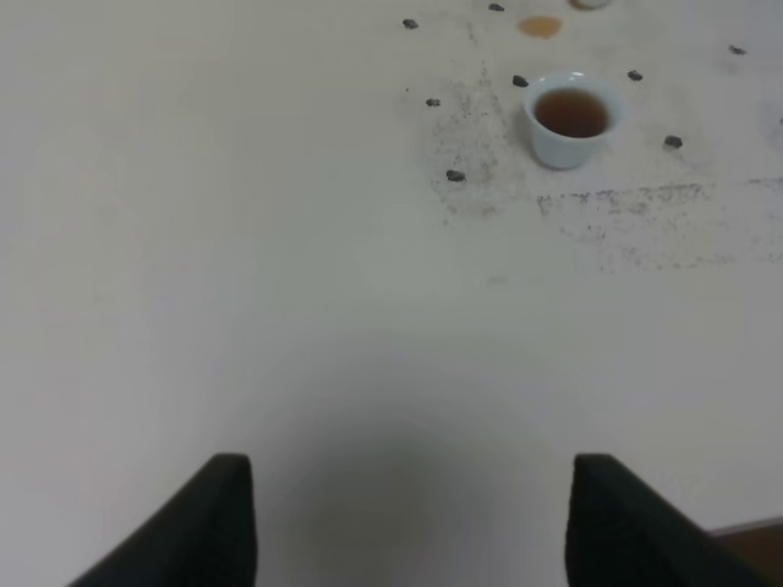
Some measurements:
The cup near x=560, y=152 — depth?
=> Maybe 0.429 m.
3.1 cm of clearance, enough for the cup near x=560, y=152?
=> no
